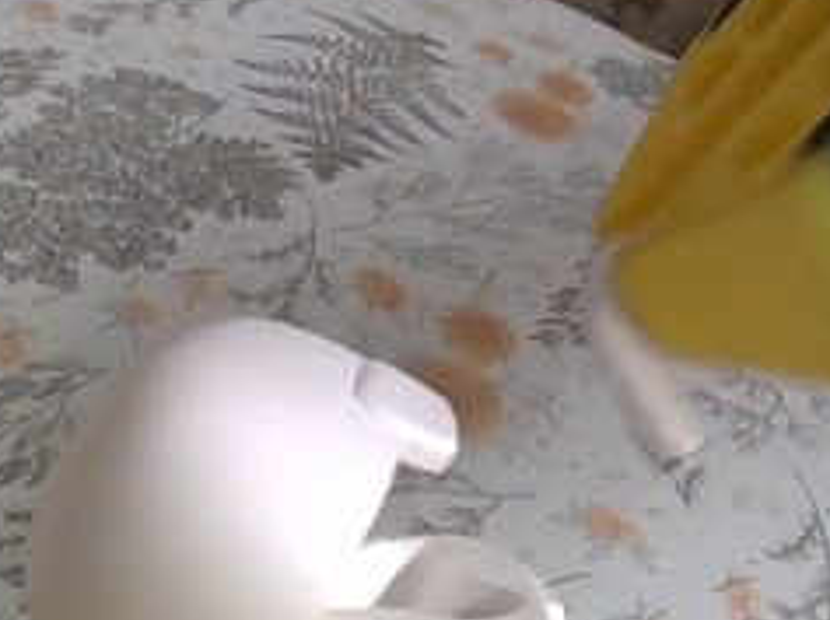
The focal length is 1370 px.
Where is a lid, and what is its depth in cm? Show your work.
Location: (208, 509)
Opposite edges: (89, 420), (327, 605)
Size in pixels = √((327 - 89)² + (605 - 420)²) = 301 px
Real size ≈ 1.6 cm
Distance = focal length · real size / size in pixels = 1370 · 1.6 / 301 = 7.3 cm
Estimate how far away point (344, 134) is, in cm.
56.8
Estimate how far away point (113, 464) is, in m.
0.07
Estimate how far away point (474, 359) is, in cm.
47.6
